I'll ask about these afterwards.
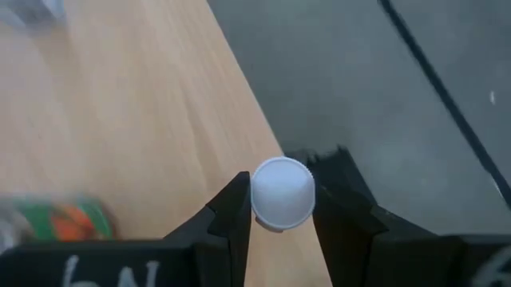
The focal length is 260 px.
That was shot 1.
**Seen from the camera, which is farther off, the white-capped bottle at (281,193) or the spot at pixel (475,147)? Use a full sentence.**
Depth comparison of the white-capped bottle at (281,193) and the spot at pixel (475,147): the farther is the spot at pixel (475,147).

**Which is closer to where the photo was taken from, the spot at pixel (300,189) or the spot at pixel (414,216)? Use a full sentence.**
Looking at the spot at pixel (300,189) and the spot at pixel (414,216), the camera sits closer to the spot at pixel (300,189).

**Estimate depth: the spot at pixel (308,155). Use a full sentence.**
The estimated depth of the spot at pixel (308,155) from the camera is 81.3 cm.

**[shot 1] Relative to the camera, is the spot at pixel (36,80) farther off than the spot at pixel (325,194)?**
yes

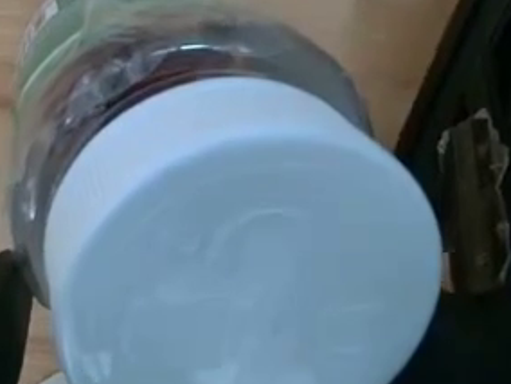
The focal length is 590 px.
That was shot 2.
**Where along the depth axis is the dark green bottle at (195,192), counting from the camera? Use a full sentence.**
The distance from the camera to the dark green bottle at (195,192) comes out to 6.7 cm.

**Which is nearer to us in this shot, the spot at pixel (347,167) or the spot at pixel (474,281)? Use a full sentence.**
Measured from the camera, the closer of the spot at pixel (347,167) and the spot at pixel (474,281) is the spot at pixel (347,167).

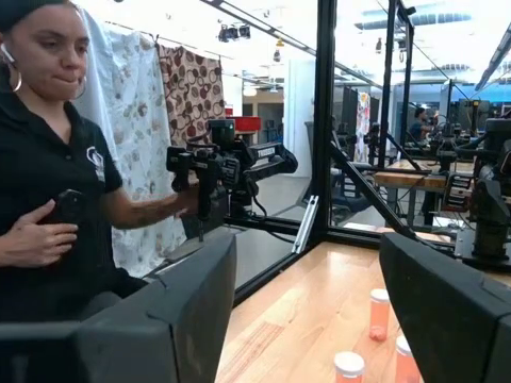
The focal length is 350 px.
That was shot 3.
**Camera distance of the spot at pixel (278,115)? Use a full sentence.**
Seen from the camera, the spot at pixel (278,115) lies at a depth of 477.9 cm.

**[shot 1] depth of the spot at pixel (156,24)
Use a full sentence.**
The camera is separated from the spot at pixel (156,24) by 20.2 cm.

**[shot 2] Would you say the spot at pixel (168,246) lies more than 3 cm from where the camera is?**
yes

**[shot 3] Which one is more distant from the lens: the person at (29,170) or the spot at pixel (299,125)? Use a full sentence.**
Between the person at (29,170) and the spot at pixel (299,125), the more distant from the lens is the spot at pixel (299,125).

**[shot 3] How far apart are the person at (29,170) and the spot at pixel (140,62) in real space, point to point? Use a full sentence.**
The person at (29,170) and the spot at pixel (140,62) are 210.3 cm apart.

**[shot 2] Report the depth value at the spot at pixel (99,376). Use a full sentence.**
Measured from the camera, the spot at pixel (99,376) is 7.2 cm away.

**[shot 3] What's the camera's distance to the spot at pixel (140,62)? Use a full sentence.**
Looking through the camera, the spot at pixel (140,62) is about 248.1 cm away.

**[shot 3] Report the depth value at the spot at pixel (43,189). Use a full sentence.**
Relative to the camera, the spot at pixel (43,189) sits at a depth of 63.1 cm.

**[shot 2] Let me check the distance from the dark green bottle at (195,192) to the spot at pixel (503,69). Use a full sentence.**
Between the dark green bottle at (195,192) and the spot at pixel (503,69), the distance is 13.0 cm.

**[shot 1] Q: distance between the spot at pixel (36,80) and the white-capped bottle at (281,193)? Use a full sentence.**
A string stretched from the spot at pixel (36,80) to the white-capped bottle at (281,193) would measure 19.8 cm.

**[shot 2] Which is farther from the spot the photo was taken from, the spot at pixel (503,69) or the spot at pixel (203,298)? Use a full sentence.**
Comparing how far the spot at pixel (503,69) and the spot at pixel (203,298) are from the camera, the farther is the spot at pixel (503,69).

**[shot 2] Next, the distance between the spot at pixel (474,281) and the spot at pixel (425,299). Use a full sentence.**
The spot at pixel (425,299) lies at a distance from the spot at pixel (474,281) of about 8.5 cm.

